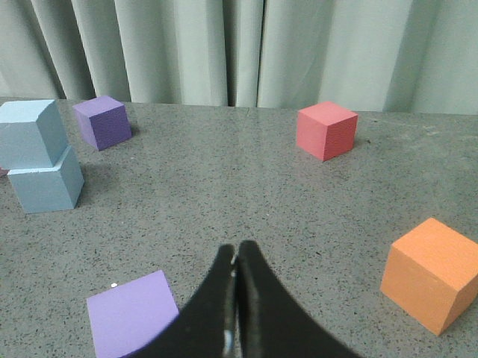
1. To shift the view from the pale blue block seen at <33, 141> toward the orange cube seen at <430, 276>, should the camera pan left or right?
right
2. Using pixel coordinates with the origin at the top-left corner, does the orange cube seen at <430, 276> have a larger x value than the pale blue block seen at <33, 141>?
yes
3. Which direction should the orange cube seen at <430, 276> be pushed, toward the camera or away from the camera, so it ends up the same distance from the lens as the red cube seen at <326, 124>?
away from the camera
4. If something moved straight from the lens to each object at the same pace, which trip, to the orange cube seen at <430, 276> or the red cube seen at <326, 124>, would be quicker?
the orange cube
